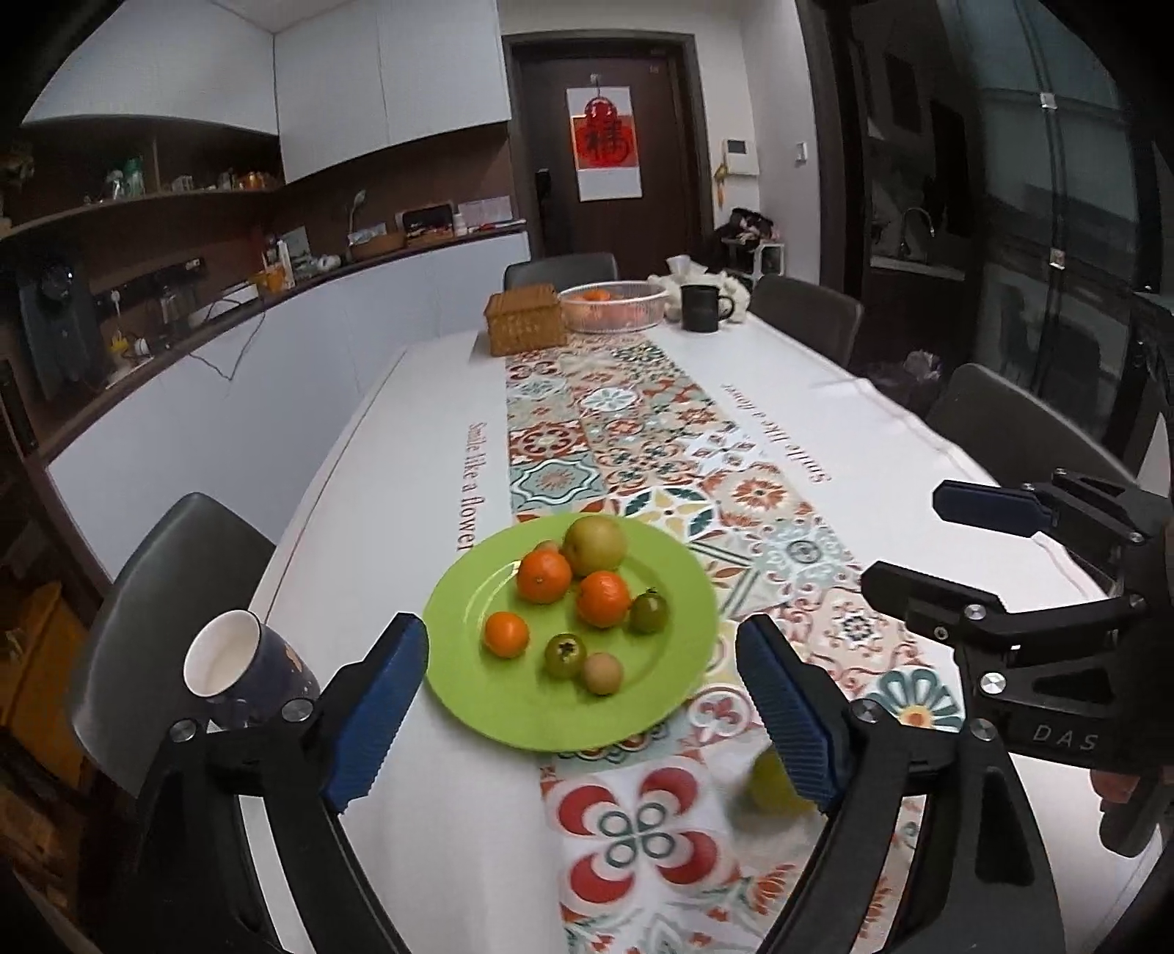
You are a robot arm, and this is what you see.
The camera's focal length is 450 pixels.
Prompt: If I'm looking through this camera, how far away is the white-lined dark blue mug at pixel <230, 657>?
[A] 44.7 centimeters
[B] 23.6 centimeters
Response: B

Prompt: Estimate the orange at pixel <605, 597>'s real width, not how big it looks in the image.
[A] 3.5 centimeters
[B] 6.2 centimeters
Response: A

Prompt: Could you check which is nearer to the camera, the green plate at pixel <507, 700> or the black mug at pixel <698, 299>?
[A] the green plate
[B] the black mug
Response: A

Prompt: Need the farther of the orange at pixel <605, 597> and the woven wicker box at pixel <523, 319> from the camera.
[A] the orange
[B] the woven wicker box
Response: B

